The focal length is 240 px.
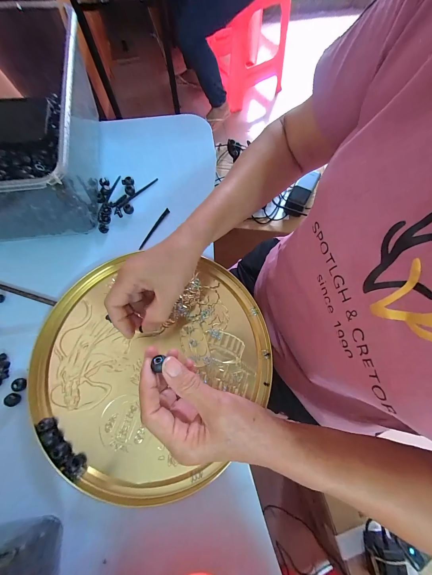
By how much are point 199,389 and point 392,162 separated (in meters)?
0.223

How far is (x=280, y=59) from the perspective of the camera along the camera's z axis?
53.79 inches

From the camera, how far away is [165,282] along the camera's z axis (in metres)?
0.258

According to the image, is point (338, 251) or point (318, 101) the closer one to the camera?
point (338, 251)

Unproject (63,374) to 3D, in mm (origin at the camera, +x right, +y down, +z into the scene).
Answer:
(-195, 112, 305)

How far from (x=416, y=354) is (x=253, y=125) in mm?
1782

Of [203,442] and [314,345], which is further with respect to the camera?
[314,345]

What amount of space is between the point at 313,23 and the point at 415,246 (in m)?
1.952

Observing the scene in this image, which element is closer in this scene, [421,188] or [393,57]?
[421,188]

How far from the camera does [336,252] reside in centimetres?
21.0

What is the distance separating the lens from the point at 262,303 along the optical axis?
410 millimetres

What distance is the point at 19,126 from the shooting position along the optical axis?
0.372 m

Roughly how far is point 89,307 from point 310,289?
29.4 centimetres

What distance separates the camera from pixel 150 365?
217 mm

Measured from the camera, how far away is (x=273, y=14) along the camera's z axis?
120.6 centimetres

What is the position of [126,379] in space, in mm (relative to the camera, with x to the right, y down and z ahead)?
(-114, 117, 303)

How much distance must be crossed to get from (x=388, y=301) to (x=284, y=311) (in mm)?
169

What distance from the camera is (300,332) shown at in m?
0.302

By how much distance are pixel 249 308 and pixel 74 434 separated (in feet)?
0.873

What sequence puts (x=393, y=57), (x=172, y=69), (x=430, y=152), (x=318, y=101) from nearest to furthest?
(x=430, y=152)
(x=393, y=57)
(x=318, y=101)
(x=172, y=69)

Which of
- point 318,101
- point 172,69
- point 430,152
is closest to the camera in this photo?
point 430,152

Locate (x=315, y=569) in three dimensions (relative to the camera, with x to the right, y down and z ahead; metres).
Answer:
(0.305, 0.870, 0.735)

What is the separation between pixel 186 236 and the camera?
10.69 inches
